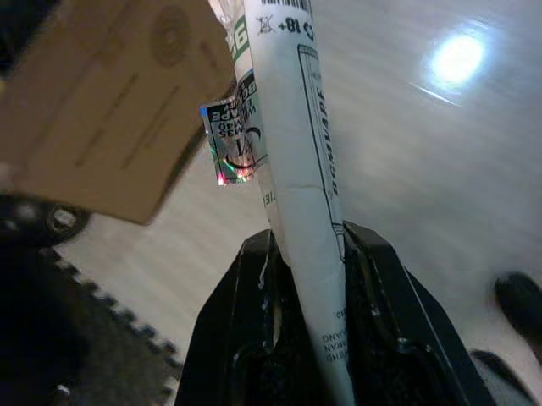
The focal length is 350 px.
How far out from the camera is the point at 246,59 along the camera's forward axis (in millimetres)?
68

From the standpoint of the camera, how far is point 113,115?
545 millimetres

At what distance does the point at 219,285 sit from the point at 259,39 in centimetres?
4.9

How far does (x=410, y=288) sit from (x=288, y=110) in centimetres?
4.0

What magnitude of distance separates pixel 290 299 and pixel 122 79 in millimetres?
553

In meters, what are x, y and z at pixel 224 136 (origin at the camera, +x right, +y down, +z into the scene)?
(-0.014, -0.020, 0.101)

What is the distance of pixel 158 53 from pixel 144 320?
571 mm

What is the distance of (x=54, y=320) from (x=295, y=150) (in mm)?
891

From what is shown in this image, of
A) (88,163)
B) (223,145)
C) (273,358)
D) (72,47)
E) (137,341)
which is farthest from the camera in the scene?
(137,341)

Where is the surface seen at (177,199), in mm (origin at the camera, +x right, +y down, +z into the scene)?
(-225, -12, 826)

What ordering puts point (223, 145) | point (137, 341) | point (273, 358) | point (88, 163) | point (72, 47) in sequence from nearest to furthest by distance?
point (273, 358) < point (223, 145) < point (72, 47) < point (88, 163) < point (137, 341)

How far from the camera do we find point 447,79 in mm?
757

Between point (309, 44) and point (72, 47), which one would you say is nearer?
point (309, 44)

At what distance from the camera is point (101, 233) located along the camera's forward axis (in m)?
0.85

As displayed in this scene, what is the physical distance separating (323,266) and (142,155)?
2.189 feet

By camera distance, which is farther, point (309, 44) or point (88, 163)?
point (88, 163)

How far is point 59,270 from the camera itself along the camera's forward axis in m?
0.83

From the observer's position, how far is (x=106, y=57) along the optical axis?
478 mm

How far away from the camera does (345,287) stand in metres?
0.07

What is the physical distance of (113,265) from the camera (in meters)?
0.83

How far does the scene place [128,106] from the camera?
22.28 inches

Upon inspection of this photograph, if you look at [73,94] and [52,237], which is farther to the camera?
[52,237]

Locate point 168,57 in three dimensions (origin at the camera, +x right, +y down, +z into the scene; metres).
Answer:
(-0.175, -0.247, 0.584)
